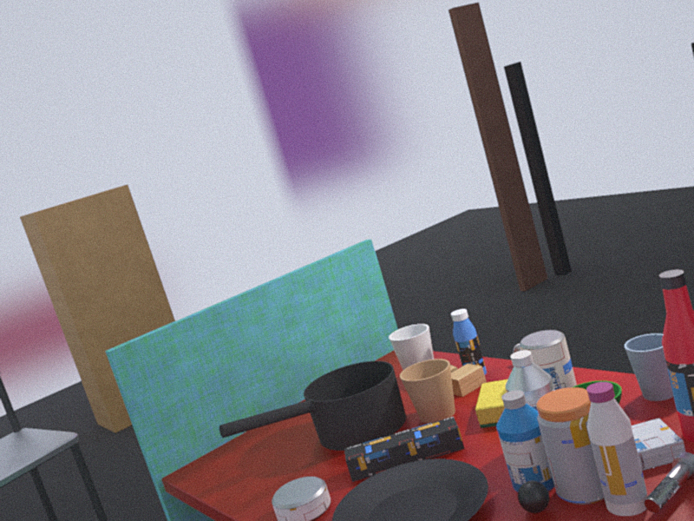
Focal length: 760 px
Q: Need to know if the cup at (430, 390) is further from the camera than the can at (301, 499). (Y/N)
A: Y
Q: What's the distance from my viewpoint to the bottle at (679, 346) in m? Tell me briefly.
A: About 1.0 meters from the camera.
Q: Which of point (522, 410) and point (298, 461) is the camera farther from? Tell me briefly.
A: Point (298, 461) is deeper.
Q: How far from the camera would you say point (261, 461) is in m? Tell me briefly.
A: 1.4 meters.
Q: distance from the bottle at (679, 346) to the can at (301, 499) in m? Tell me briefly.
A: Roughly 0.6 meters.
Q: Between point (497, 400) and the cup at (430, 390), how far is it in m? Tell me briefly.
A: It comes to 0.1 meters.
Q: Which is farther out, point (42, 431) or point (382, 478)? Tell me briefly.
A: Looks like point (42, 431).
